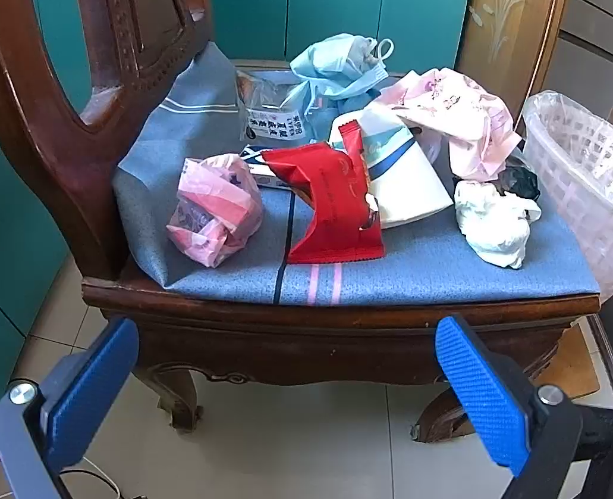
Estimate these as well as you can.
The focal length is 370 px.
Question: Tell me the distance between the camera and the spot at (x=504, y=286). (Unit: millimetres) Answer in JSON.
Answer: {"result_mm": 242}

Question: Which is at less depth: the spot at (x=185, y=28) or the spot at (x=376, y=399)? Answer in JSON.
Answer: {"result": "spot at (x=185, y=28)"}

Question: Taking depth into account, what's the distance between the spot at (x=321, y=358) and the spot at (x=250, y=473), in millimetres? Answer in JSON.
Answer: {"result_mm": 365}

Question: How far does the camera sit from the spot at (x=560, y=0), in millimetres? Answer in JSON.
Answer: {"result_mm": 763}

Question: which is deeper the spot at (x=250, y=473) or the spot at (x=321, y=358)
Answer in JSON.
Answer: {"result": "spot at (x=250, y=473)"}

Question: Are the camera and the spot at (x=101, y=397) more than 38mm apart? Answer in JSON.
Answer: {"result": true}

